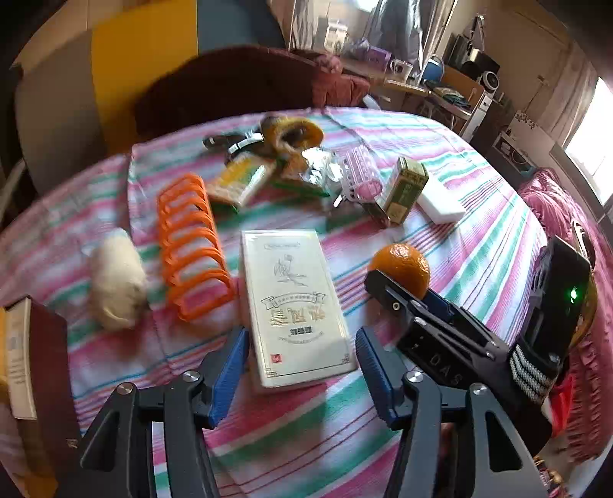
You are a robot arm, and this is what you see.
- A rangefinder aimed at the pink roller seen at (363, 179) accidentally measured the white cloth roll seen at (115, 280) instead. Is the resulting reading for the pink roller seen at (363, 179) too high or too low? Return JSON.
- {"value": "too low"}
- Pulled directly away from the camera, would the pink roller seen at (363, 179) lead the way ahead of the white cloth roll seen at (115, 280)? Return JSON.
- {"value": "yes"}
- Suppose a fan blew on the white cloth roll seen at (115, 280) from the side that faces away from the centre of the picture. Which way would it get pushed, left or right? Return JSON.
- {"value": "right"}
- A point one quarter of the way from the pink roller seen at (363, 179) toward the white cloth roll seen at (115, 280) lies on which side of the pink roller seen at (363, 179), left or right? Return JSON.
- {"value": "left"}
